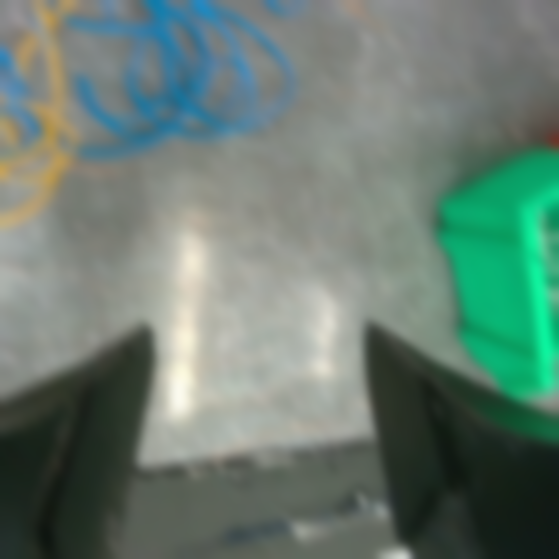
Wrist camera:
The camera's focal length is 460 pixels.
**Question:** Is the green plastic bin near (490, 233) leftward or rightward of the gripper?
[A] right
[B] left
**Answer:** [A] right

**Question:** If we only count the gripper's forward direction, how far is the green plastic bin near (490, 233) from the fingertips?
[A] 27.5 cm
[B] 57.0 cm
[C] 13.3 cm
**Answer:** [C] 13.3 cm

